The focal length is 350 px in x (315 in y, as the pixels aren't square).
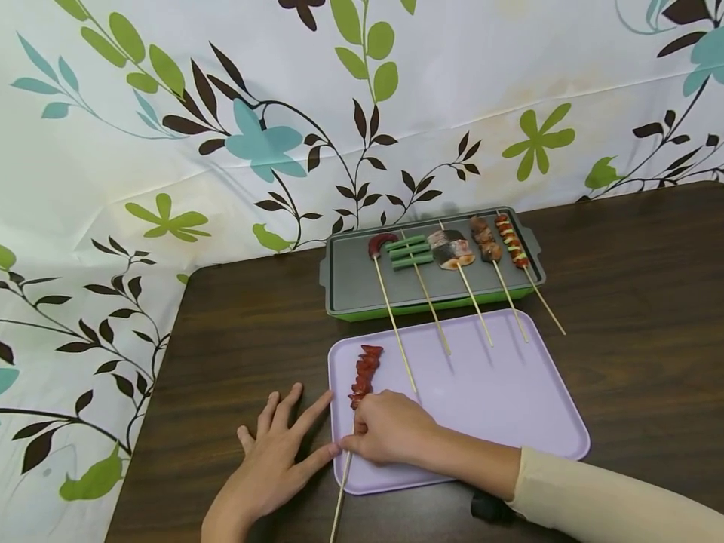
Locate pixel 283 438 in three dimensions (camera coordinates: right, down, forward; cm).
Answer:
(-9.4, 22.3, 41.9)

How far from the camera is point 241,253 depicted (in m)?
0.679

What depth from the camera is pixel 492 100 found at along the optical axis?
42.0cm

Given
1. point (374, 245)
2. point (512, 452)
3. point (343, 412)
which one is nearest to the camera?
point (512, 452)

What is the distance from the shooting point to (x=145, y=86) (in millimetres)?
390

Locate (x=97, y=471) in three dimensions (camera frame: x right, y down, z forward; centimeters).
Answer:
(-33.7, 28.3, 45.6)

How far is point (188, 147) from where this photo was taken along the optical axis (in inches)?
18.41

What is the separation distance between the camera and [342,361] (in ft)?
1.665

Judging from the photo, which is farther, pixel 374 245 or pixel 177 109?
pixel 374 245

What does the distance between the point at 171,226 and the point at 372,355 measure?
1.270 feet

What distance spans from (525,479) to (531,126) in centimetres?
46.5

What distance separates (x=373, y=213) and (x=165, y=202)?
0.319 m

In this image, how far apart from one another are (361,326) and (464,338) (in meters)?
0.158

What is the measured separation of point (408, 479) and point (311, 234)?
17.18 inches

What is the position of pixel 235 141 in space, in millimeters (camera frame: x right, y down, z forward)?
(-164, -187, 457)

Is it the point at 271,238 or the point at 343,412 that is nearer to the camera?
the point at 343,412

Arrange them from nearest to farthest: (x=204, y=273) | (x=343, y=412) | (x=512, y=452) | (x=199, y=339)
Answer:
(x=512, y=452)
(x=343, y=412)
(x=199, y=339)
(x=204, y=273)

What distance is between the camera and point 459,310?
0.511 m

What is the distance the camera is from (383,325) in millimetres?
542

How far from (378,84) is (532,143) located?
0.833 ft

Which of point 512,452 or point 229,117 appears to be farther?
point 229,117

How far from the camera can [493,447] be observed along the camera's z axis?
333 mm

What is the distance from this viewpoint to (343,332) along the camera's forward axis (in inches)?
21.77
